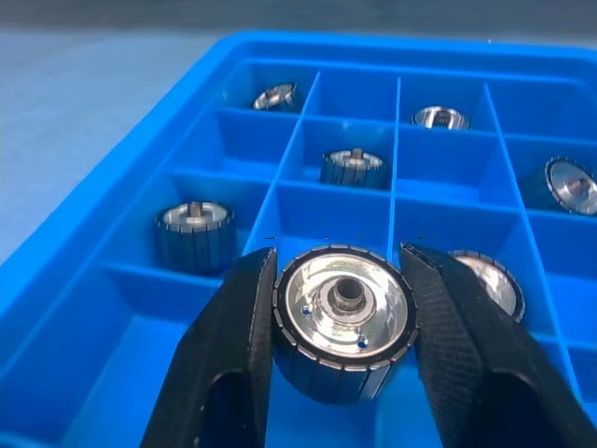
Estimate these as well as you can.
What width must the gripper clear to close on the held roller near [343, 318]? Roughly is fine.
3 cm
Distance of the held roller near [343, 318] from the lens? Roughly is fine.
9 cm
